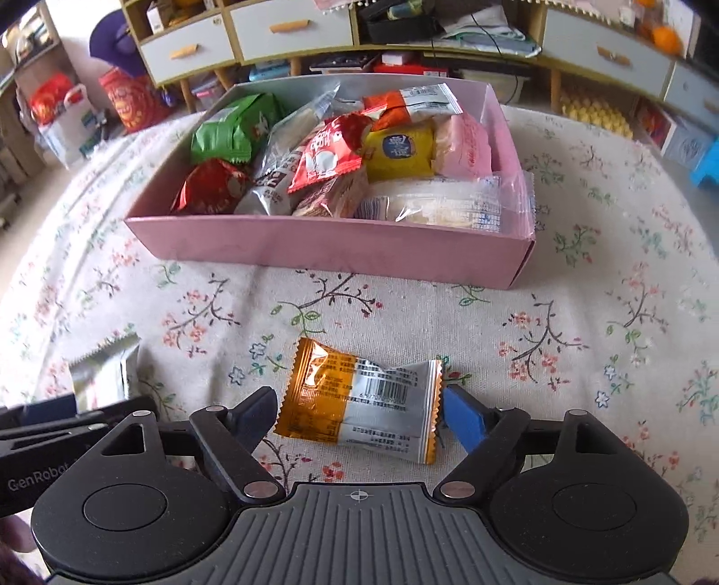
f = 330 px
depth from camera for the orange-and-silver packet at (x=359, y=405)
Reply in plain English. Seen from the camera, the orange-and-silver packet at (x=359, y=405) lies at a depth of 5.1 inches.
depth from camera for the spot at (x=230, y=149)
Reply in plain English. Seen from the camera, the spot at (x=230, y=149) lies at a depth of 8.5 inches.
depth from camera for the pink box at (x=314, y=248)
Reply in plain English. Seen from the camera, the pink box at (x=314, y=248) lies at a depth of 7.1 inches.
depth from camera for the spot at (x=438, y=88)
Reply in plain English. Seen from the camera, the spot at (x=438, y=88) lies at a depth of 8.9 inches.
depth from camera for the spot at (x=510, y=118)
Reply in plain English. Seen from the camera, the spot at (x=510, y=118) lies at a depth of 10.8 inches.
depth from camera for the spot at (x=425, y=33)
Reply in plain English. Seen from the camera, the spot at (x=425, y=33) lies at a depth of 26.9 inches.
